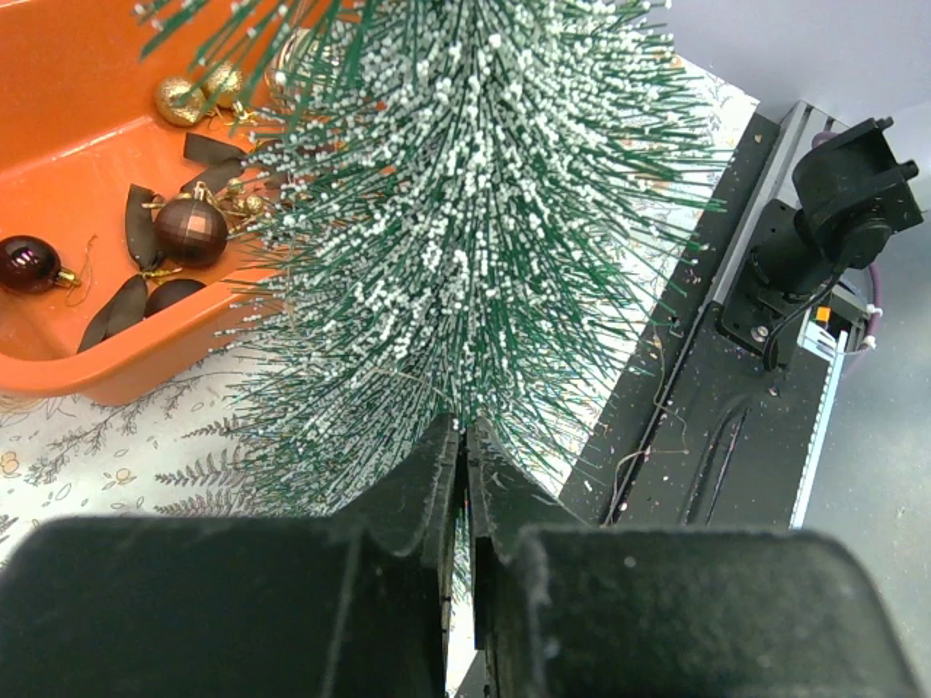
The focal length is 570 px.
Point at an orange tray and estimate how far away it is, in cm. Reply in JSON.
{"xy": [85, 137], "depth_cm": 44.2}
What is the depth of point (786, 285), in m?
0.51
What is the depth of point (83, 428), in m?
0.35
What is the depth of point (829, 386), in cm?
49.4
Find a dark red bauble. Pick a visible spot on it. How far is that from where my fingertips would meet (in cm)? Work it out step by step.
Where the fingertips would meet: pixel (460, 428), depth ≈ 14.9 cm
Dark red bauble: pixel (192, 231), depth ≈ 38.7 cm
Ahead = object depth − fingertip depth = 38.7 − 14.9 = 23.8 cm
Right of the fingertips ≈ -18.7 cm
Down from the fingertips ≈ -10.3 cm
Total distance = √(ahead² + right² + down²) = √(23.8² + (-18.7)² + (-10.3)²) = 32.0 cm
